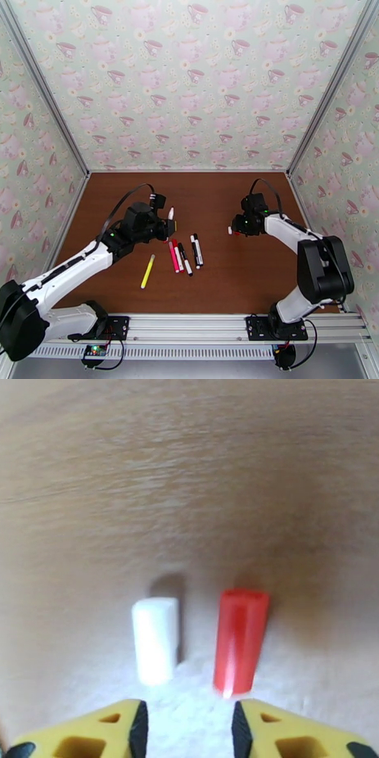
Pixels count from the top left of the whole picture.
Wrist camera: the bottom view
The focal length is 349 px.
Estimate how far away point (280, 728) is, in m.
0.070
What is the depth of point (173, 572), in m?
0.137
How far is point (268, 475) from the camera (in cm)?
12.5
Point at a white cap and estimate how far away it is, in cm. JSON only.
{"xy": [155, 640], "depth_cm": 12.7}
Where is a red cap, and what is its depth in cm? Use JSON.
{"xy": [241, 651], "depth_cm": 11.8}
